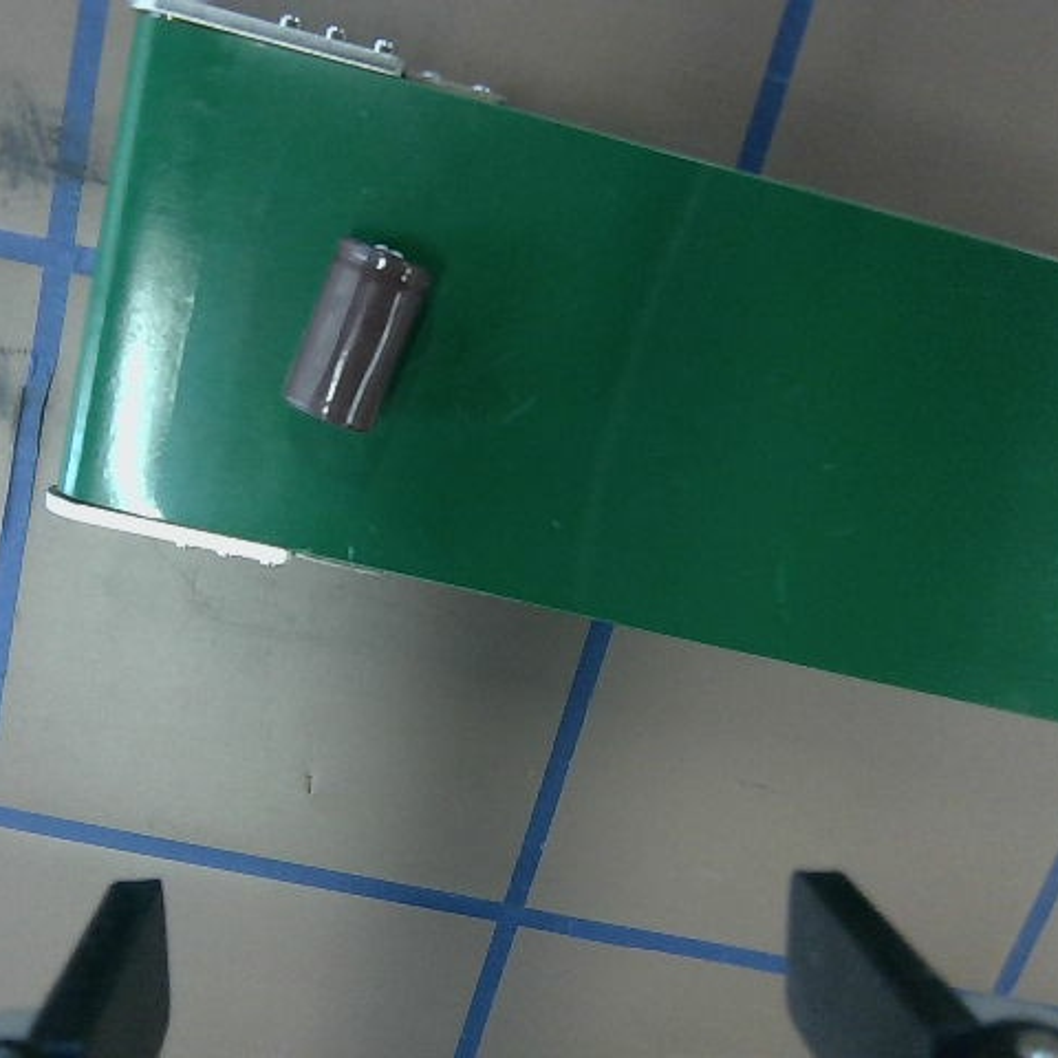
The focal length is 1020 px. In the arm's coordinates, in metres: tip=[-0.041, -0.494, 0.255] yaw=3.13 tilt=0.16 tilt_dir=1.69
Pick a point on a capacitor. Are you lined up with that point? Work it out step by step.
Capacitor: pixel (358, 331)
Going straight down, the gripper lands at: (414, 561)
Offset right in the image ≈ -0.017 m
Offset up in the image ≈ 0.077 m
Image right, in the arm's axes = (cos(yaw), sin(yaw)) = (cos(3.13), sin(3.13)) = (-1.000, 0.012)
Image up, in the arm's axes = (-sin(yaw), cos(yaw)) = (-0.012, -1.000)
Move = offset right × image right + offset up × image up = -0.017 × (-1.000, 0.012) + 0.077 × (-0.012, -1.000) = (0.016, -0.077) m
New position = tip + move = (-0.041, -0.494) + (0.016, -0.077) = (-0.025, -0.571) m
Distance to move = √(0.016² + (-0.077)²) = 0.079 m
Lined up (within 0.02 m)? 0.079 ≥ 0.02, so no
